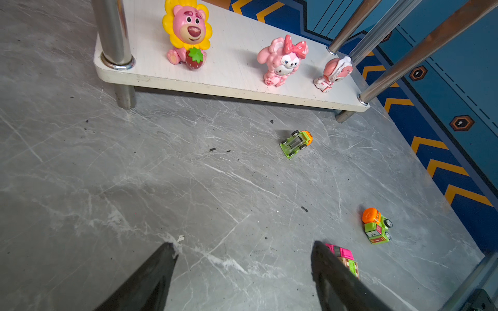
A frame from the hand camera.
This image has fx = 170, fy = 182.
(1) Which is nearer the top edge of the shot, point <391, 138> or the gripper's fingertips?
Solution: point <391, 138>
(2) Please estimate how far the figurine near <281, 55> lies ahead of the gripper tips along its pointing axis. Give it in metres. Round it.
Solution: 0.21 m
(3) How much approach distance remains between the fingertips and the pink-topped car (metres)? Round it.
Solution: 0.09 m
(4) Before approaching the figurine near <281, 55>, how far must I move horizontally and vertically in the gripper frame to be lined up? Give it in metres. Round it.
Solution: 0.06 m right / 0.09 m up
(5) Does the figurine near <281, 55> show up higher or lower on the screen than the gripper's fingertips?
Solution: higher
